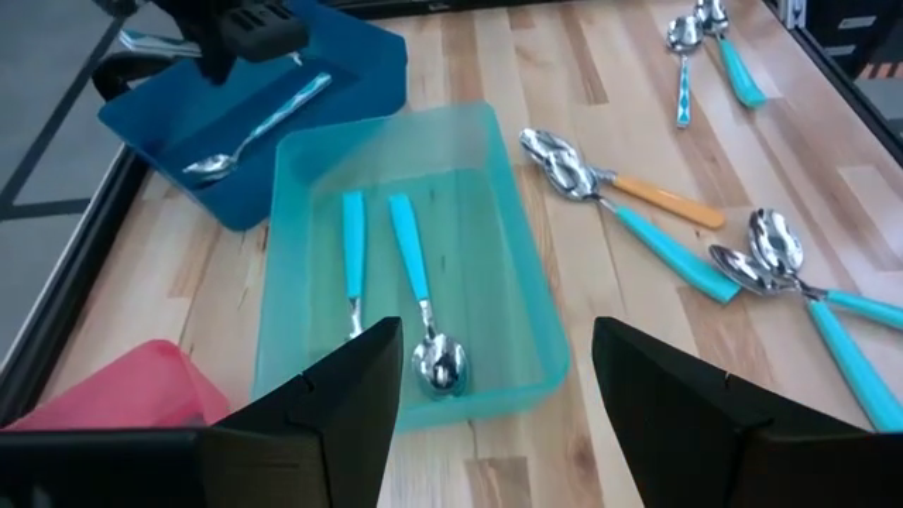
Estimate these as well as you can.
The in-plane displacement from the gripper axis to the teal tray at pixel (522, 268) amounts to 40mm right and 72mm down.
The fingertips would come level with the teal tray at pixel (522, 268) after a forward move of 231mm.
